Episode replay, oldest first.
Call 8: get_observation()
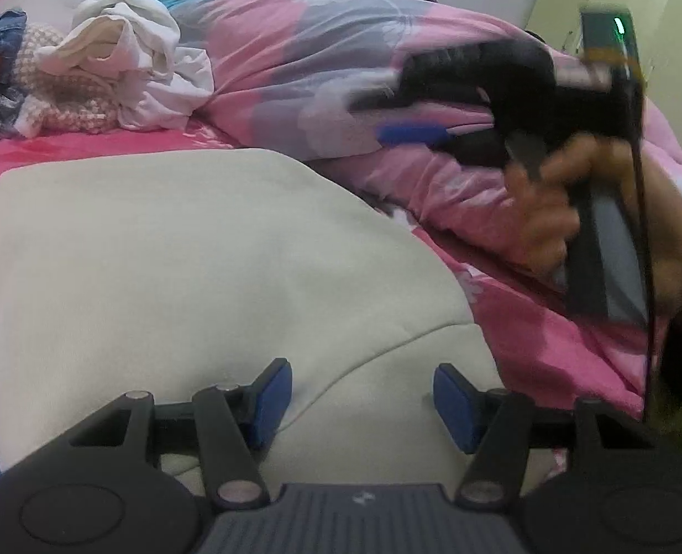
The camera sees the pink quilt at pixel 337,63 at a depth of three hundred ninety-seven millimetres.
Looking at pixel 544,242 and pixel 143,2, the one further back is pixel 143,2.
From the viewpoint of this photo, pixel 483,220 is three hundred sixty-eight millimetres away.
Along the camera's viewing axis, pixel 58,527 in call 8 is forty-five millimetres out.
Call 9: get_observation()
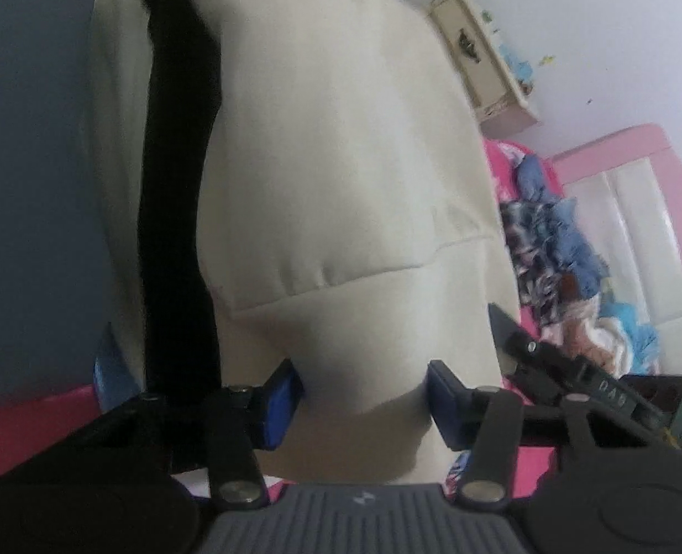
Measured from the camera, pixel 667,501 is forty-four millimetres away.
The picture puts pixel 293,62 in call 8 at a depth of four hundred seventeen millimetres.
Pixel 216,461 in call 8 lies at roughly seventy millimetres from the camera.
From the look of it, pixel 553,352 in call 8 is two hundred ninety-nine millimetres from the camera.
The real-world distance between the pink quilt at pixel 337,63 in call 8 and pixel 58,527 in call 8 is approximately four hundred forty-two millimetres.
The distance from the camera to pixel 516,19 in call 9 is one thousand four hundred sixteen millimetres.
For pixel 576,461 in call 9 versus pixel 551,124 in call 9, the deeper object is pixel 551,124 in call 9.
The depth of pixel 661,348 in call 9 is one thousand two hundred twenty-seven millimetres.
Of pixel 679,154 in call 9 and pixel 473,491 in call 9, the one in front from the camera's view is pixel 473,491 in call 9.
